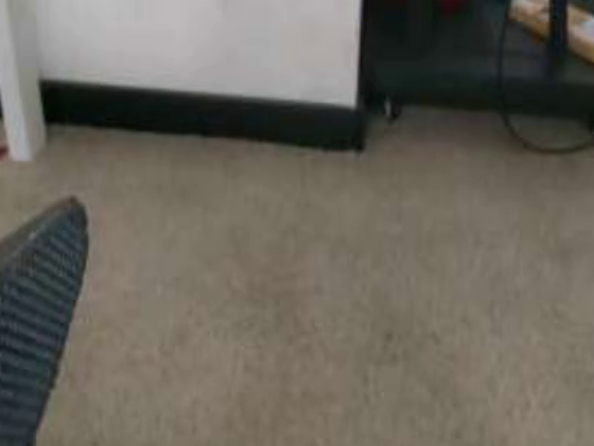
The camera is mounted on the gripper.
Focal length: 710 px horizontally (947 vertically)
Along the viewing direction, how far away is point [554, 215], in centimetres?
About 86.1 cm

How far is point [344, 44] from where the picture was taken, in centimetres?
About 90.1 cm

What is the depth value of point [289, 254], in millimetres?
About 788 mm

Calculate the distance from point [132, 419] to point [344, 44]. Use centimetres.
About 45.6 cm

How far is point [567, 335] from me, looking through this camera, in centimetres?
About 70.7 cm

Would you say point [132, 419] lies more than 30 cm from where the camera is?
Yes

